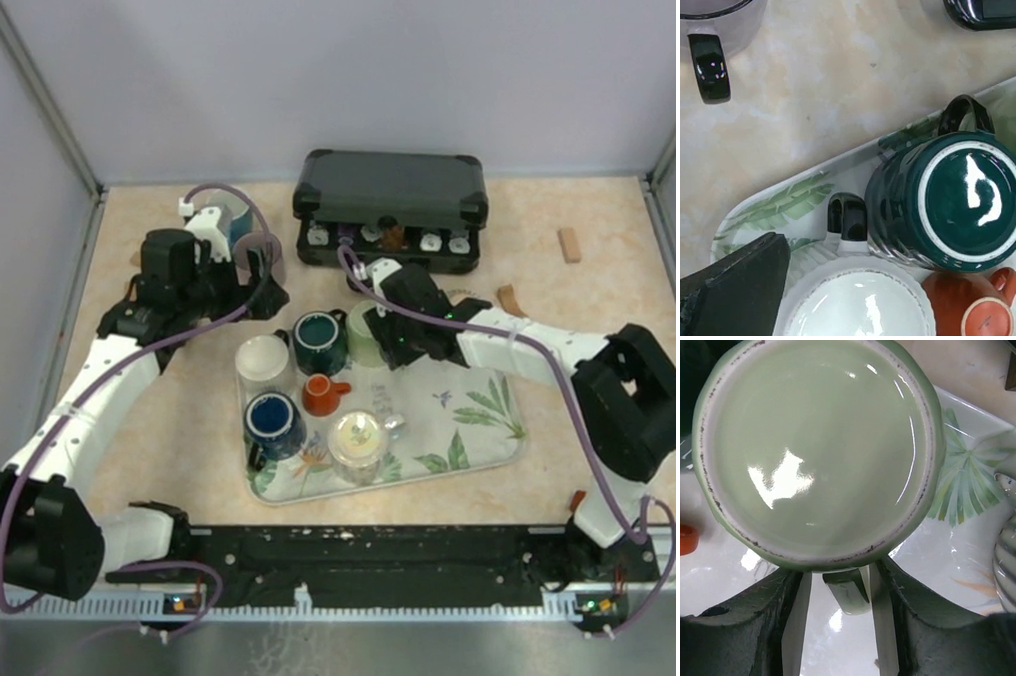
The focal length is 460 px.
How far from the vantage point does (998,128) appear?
30.7 cm

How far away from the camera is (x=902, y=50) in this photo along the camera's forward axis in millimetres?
352

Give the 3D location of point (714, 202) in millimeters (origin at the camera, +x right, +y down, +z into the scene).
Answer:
(-84, 23, 311)

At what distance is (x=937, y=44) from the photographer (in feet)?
1.179

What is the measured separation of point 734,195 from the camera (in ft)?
1.033

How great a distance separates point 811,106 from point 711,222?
102mm

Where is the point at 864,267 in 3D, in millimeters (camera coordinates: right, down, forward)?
(9, 49, 226)

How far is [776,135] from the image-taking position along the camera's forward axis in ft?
1.065

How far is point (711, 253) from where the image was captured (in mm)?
291

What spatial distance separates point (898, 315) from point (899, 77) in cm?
18.8

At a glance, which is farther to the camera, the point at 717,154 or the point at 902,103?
the point at 902,103

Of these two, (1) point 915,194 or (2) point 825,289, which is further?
(1) point 915,194

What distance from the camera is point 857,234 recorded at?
0.253 meters

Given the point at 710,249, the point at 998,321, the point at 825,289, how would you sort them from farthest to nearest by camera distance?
the point at 710,249 > the point at 998,321 > the point at 825,289

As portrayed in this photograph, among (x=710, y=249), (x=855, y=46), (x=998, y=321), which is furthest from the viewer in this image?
(x=855, y=46)

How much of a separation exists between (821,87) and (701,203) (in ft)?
0.369

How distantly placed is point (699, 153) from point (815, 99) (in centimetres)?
8.5

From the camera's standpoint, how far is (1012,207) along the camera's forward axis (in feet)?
0.845

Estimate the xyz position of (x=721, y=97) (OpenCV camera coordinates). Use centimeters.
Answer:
(-6.6, -3.7, 25.6)

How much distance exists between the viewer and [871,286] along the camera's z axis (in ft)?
0.740

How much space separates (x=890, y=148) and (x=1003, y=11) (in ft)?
0.422

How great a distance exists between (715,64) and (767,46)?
0.299 feet

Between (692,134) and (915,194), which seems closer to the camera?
(915,194)
